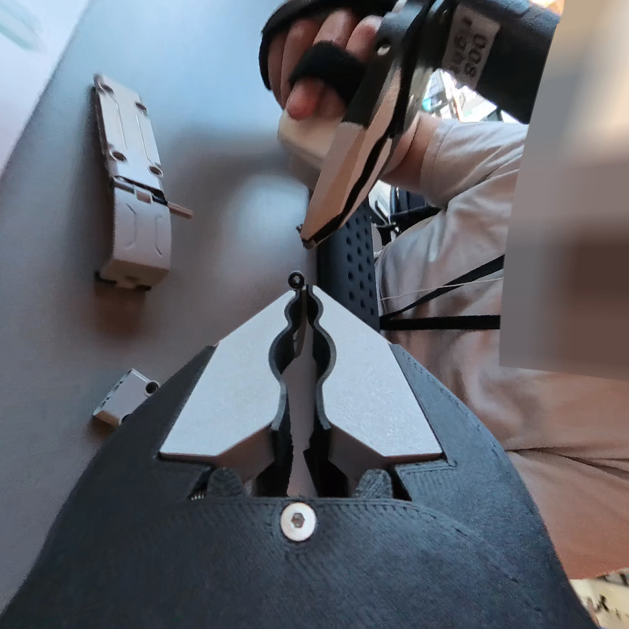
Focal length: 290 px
distance from the spot at pixel 295,401 to the spot at pixel 426,32 in inches? Roughly is fine.
=> In the real scene, the spot at pixel 295,401 and the spot at pixel 426,32 are separated by 9 inches, point to point.
Could you check if the spot at pixel 417,252 is closer to the camera than 10 inches? True or false?
=> False.
In this image, which is closer: the spot at pixel 410,314 or the spot at pixel 14,339?
=> Depth-wise, of the spot at pixel 410,314 and the spot at pixel 14,339, the nearer is the spot at pixel 14,339.
